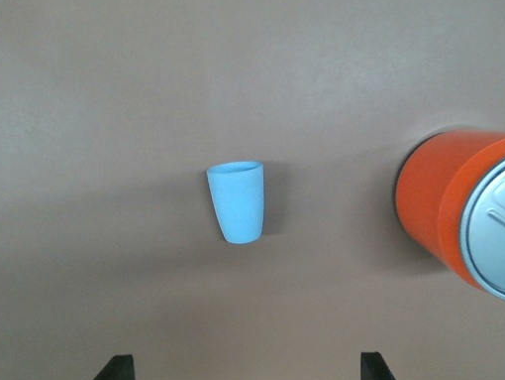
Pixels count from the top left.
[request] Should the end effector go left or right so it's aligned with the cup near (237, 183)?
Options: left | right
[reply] left
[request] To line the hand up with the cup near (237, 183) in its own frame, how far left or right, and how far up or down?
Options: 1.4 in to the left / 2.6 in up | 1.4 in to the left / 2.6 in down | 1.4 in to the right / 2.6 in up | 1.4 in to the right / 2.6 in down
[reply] 1.4 in to the left / 2.6 in up
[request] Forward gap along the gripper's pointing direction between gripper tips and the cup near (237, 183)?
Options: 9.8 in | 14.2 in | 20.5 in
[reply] 14.2 in
